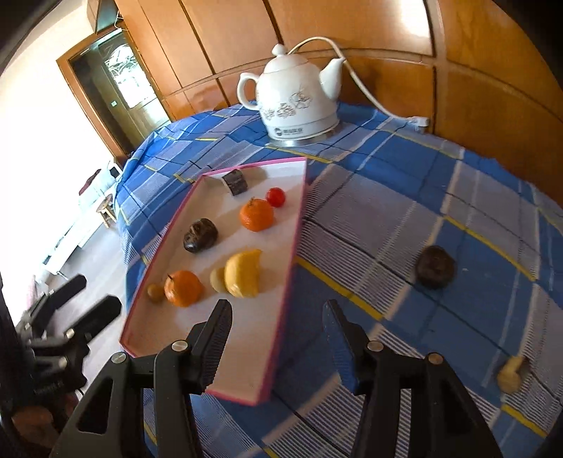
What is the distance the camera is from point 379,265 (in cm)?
19.8

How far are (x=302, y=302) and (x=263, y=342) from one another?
52mm

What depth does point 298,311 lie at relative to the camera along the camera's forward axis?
0.633 feet

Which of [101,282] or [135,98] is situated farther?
[135,98]

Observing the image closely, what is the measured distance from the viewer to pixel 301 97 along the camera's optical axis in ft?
0.963

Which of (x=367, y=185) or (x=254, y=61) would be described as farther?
(x=254, y=61)

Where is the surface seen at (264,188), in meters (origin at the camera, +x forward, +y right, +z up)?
(0.312, -0.018, 0.085)

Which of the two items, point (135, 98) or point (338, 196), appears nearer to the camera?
point (338, 196)

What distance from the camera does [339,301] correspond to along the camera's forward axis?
0.189m

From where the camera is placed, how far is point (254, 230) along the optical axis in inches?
9.87

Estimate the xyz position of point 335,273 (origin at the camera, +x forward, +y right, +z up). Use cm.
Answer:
(20.6, 5.7, -2.7)

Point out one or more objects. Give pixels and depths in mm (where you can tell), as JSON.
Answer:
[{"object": "pink-rimmed white tray", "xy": [282, 317], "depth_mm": 171}, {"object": "pale yellow fruit", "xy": [512, 375]}, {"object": "white floral electric kettle", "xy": [299, 102], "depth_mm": 301}]

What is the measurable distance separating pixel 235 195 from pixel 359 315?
0.245 meters

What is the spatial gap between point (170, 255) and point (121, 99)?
4452mm

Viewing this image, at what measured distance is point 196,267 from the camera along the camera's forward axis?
0.259m

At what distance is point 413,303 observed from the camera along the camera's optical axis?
0.167m

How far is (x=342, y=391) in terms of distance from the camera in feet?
0.460

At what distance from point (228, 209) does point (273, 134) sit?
0.622 ft
